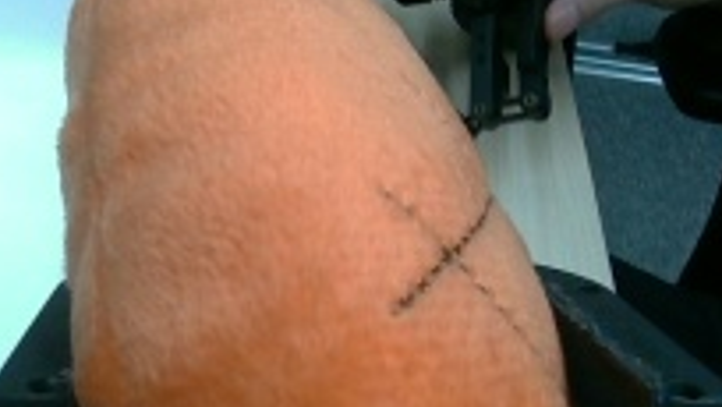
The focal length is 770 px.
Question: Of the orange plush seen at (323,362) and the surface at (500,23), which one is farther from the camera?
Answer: surface at (500,23)

